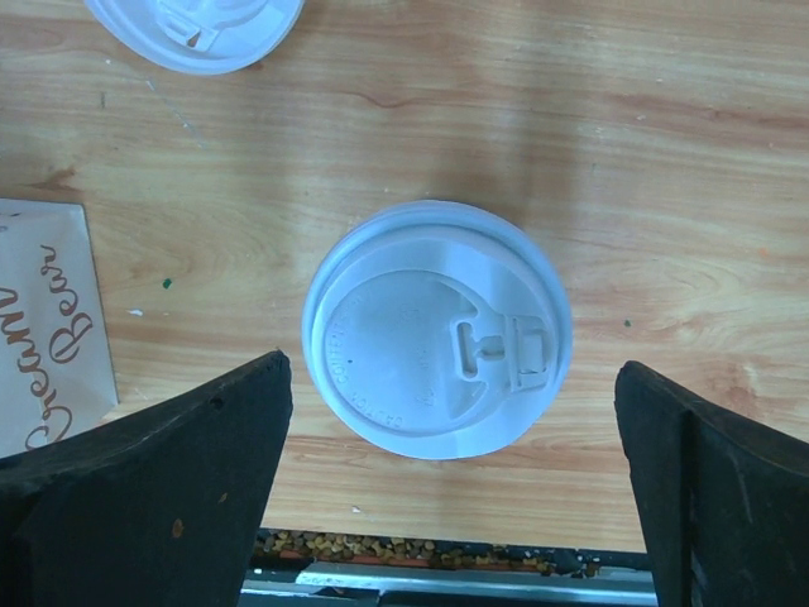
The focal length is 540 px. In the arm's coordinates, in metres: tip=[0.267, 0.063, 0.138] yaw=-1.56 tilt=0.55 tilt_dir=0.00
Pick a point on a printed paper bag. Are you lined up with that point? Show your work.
Printed paper bag: pixel (30, 392)
Going straight down, the gripper lands at: (455, 335)
Offset right in the image ≈ -0.186 m
Offset up in the image ≈ -0.045 m
Image right, in the arm's axes = (cos(yaw), sin(yaw)) = (cos(-1.56), sin(-1.56)) = (0.011, -1.000)
Image up, in the arm's axes = (-sin(yaw), cos(yaw)) = (1.000, 0.011)
Move = offset right · image right + offset up · image up = -0.186 · (0.011, -1.000) + (-0.045) · (1.000, 0.011) = (-0.047, 0.186) m
Goal = tip + move = (0.267, 0.063) + (-0.047, 0.186) = (0.220, 0.249) m
Length of the move = √((-0.047)² + 0.186²) = 0.192 m
Lined up (within 0.02 m)? 0.192 ≥ 0.02, so no
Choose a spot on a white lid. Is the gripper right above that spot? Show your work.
White lid: pixel (436, 325)
Going straight down, the gripper lands at: (455, 335)
Offset right in the image ≈ -0.006 m
Offset up in the image ≈ 0.003 m
Image right, in the arm's axes = (cos(yaw), sin(yaw)) = (cos(-1.56), sin(-1.56)) = (0.011, -1.000)
Image up, in the arm's axes = (-sin(yaw), cos(yaw)) = (1.000, 0.011)
Move = offset right · image right + offset up · image up = -0.006 · (0.011, -1.000) + 0.003 · (1.000, 0.011) = (0.003, 0.006) m
Goal = tip + move = (0.267, 0.063) + (0.003, 0.006) = (0.270, 0.069) m
Length of the move = √(0.003² + 0.006²) = 0.007 m
Lined up (within 0.02 m)? 0.007 < 0.02, so yes
